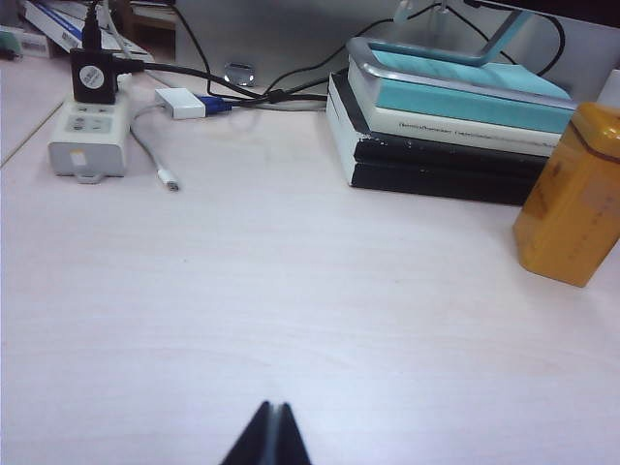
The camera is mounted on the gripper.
> Camera-to-point at (448, 396) range? Roughly is fine.
267 mm
> Is the point at (242, 201) nearer the camera than the point at (535, 55), or is it the reverse?
the point at (242, 201)
> How much farther into the scene does the point at (42, 80) lie than the point at (9, 156)? Roughly is fine.
139 mm
> Is the point at (278, 80) located more distant from the camera compared to the point at (604, 291)? True or false?
true
> Estimate, in the real 3D scene, the distance from the point at (42, 80) to the point at (242, 201). Roughly is fine.
328 mm
> Distance, the point at (535, 55) to the point at (604, 291)? Roughly is fine.
432 mm
